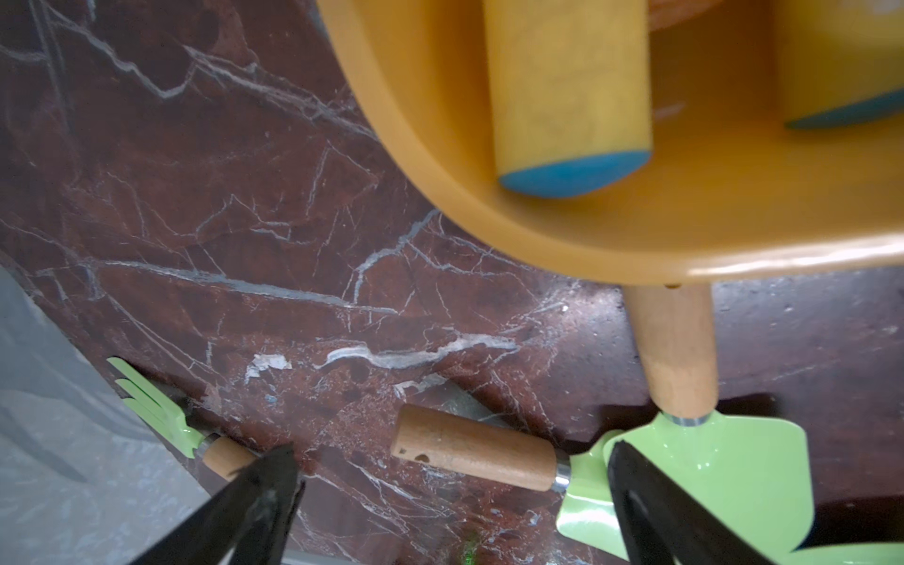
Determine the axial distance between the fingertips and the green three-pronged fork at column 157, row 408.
13.1cm or so.
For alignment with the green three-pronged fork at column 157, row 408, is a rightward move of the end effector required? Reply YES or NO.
NO
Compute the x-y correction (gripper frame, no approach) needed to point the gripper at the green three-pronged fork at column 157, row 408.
You'd move 24.9cm to the left and 12.3cm down.
